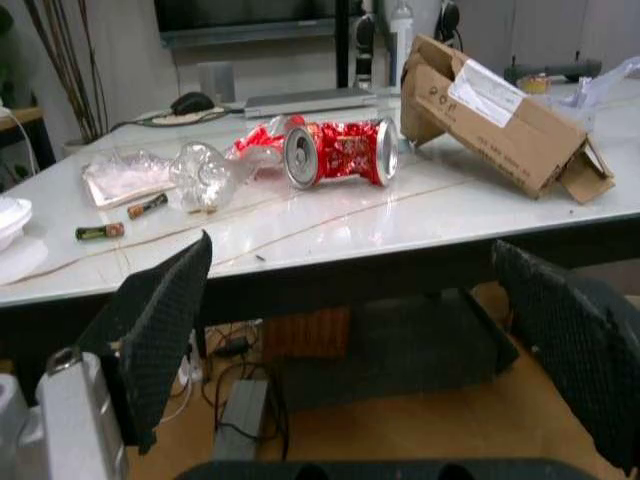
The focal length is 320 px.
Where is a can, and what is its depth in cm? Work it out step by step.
Location: (321, 150)
Edge pixels: (284, 155), (397, 151)
Size in pixels = √((397 − 284)² + (155 − 151)²) = 113 px
Physical size ≈ 13.0 cm
Depth = focal length × physical size / size in pixels = 320 × 13.0 / 113 = 36.8 cm
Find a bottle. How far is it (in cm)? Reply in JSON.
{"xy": [401, 25], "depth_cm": 78.2}
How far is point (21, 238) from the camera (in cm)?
32.3
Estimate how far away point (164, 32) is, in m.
2.22
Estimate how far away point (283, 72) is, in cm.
250.8
